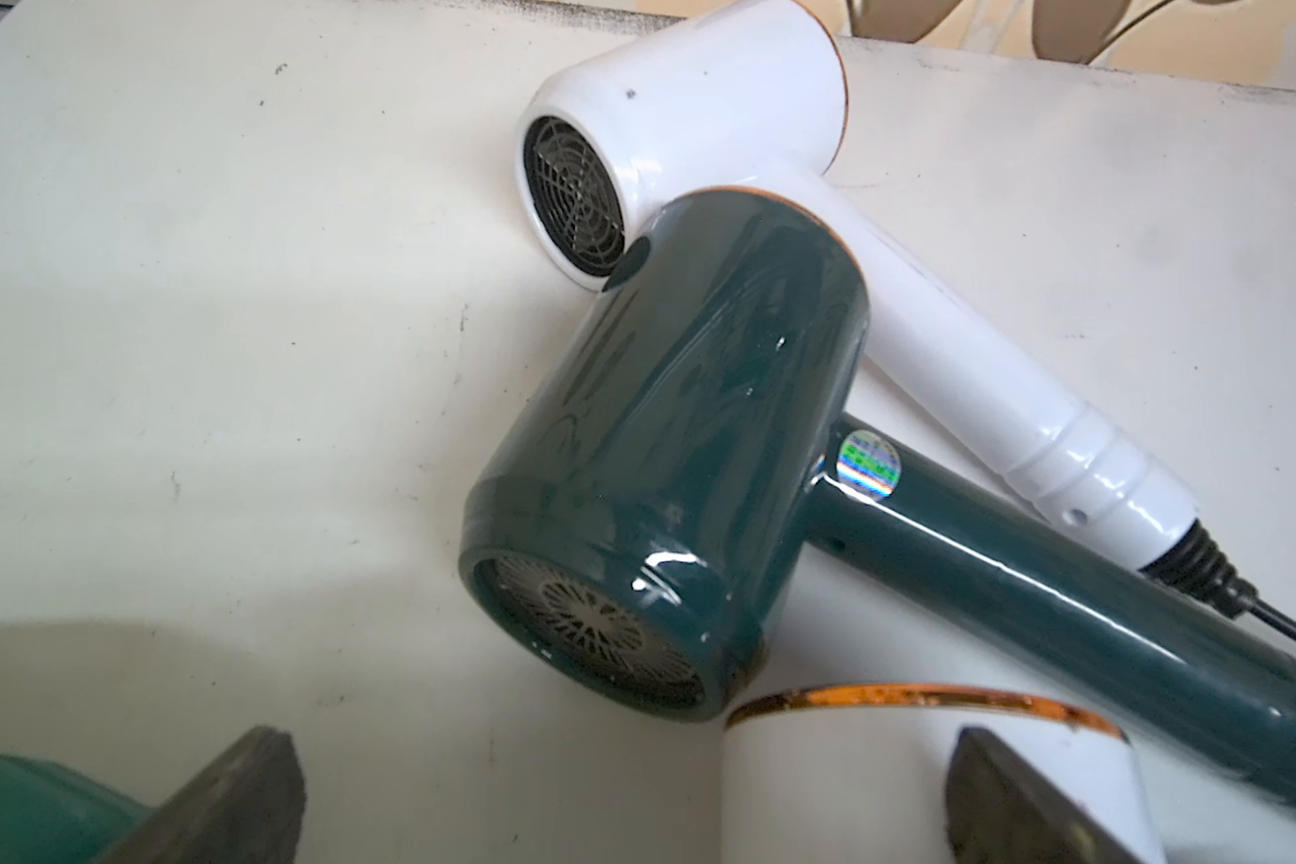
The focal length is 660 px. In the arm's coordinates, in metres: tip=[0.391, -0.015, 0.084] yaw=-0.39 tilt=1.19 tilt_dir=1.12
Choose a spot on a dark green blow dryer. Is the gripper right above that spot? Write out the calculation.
Dark green blow dryer: at (686, 457)
Going straight down, the gripper lands at: (575, 849)
Offset right in the image ~ 0.011 m
Offset up in the image ~ 0.046 m
Image right, in the arm's axes = (cos(yaw), sin(yaw)) = (cos(-0.39), sin(-0.39)) = (0.925, -0.380)
Image up, in the arm's axes = (-sin(yaw), cos(yaw)) = (0.380, 0.925)
Move = offset right * image right + offset up * image up = 0.011 * (0.925, -0.380) + 0.046 * (0.380, 0.925) = (0.028, 0.038) m
Target = tip + move = (0.391, -0.015) + (0.028, 0.038) = (0.419, 0.023) m
Distance to move = sqrt(0.028**2 + 0.038**2) = 0.047 m
Lined up (within 0.02 m)? 0.047 >= 0.02, so no
